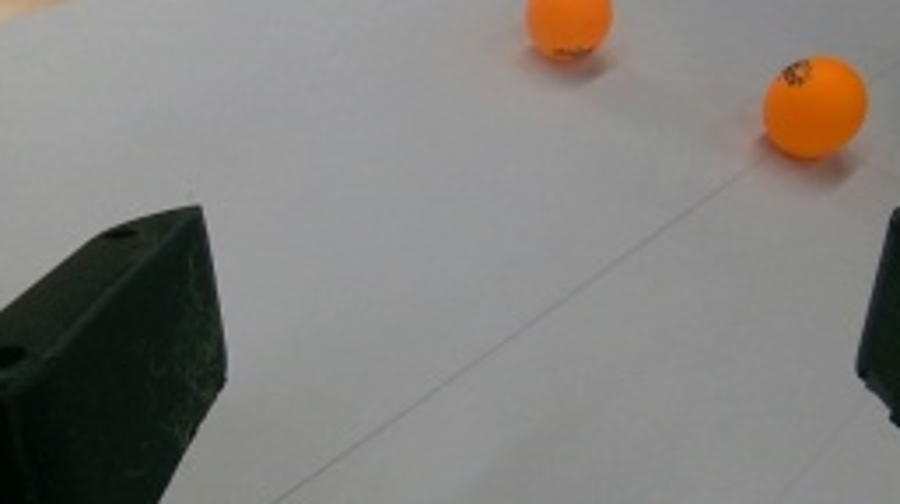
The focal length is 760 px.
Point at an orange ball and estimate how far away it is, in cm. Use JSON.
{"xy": [817, 106], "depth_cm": 29.8}
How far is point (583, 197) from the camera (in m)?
0.296
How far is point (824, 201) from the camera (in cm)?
30.6
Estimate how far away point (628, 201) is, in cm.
29.7
